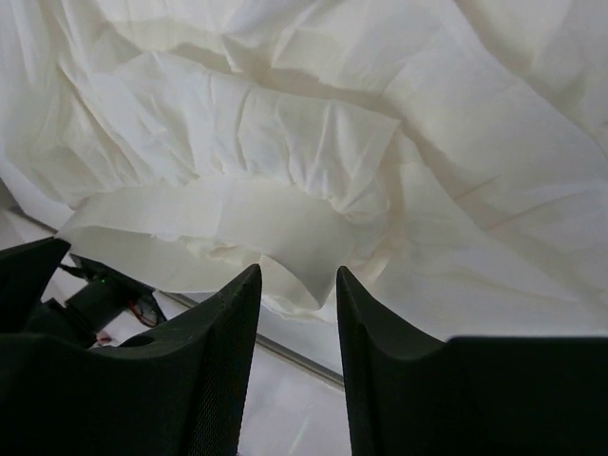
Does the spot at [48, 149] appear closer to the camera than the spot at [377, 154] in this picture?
Nope
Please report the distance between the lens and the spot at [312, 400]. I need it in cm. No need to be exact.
40cm
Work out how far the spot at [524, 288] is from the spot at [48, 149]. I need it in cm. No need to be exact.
30cm
